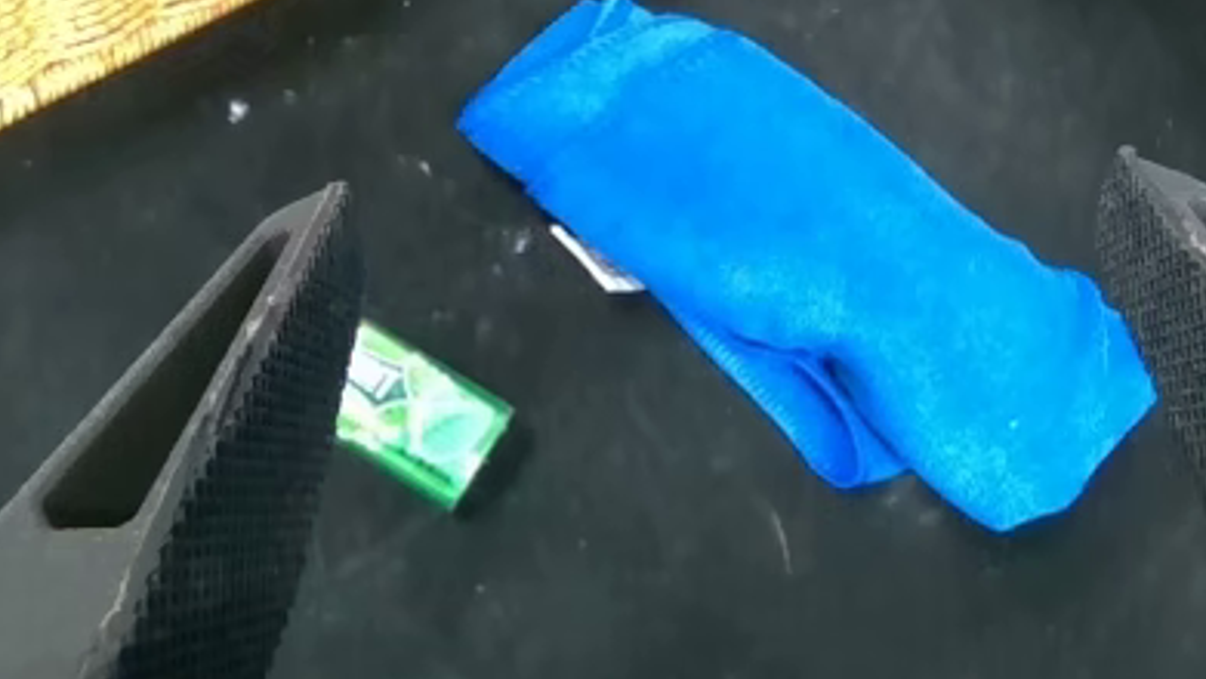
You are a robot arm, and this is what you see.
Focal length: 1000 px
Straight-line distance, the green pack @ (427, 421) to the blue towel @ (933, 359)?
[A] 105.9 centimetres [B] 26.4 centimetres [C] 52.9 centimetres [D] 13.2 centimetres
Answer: D
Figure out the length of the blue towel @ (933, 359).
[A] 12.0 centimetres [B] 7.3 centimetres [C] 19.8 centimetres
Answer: C
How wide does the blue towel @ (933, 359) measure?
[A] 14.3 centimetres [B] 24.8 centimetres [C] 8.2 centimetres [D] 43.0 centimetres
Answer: C
